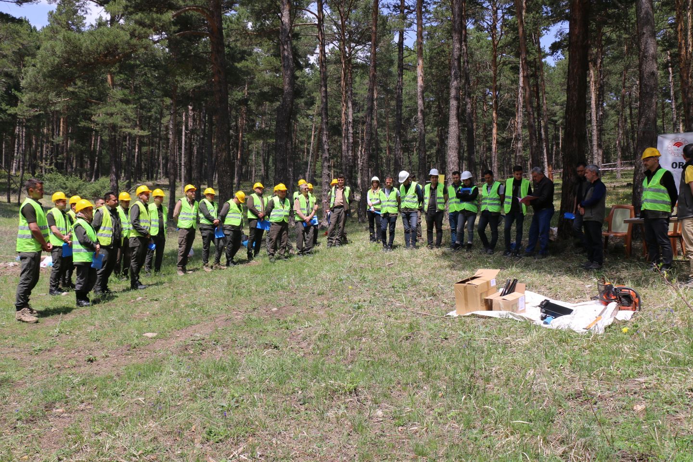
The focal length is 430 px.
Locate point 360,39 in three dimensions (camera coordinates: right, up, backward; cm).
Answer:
(76, 1060, -2370)

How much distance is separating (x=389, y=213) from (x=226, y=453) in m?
8.19

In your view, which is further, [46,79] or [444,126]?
[444,126]

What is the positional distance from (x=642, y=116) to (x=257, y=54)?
86.4ft

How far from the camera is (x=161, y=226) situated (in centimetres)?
1039

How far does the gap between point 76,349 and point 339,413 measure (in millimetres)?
4071

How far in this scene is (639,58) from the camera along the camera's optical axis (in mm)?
7941

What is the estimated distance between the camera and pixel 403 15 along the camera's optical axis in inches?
795

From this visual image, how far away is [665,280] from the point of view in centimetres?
548

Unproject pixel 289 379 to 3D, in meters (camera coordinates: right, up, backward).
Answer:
(-0.60, -1.57, -4.52)

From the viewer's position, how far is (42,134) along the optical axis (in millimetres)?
40156

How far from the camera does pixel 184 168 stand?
125ft

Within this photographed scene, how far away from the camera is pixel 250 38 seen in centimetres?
1759

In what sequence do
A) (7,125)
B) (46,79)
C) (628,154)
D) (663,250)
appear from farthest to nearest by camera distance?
(628,154) → (7,125) → (46,79) → (663,250)

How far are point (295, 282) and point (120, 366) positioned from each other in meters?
3.92

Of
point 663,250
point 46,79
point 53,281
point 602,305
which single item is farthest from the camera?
point 46,79

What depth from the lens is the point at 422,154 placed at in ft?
67.6

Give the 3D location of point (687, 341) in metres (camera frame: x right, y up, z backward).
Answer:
(3.38, -1.09, -4.25)

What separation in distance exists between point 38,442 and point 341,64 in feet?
77.5

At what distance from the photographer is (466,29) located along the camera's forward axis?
20359 millimetres

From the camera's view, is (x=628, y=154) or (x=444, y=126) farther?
(x=628, y=154)

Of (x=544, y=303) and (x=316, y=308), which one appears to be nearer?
(x=544, y=303)

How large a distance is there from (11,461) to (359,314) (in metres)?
4.13
